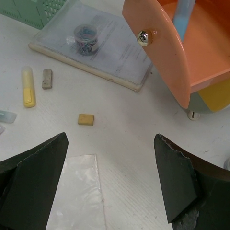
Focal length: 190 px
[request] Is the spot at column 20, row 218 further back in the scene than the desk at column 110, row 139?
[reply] No
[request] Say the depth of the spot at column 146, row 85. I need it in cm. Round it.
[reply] 47 cm
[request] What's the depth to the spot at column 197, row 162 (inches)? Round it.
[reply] 3 in
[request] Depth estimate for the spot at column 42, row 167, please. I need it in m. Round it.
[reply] 0.10 m
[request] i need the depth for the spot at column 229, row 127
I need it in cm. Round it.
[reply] 43 cm
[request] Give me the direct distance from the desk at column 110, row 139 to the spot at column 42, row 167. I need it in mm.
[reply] 303 mm
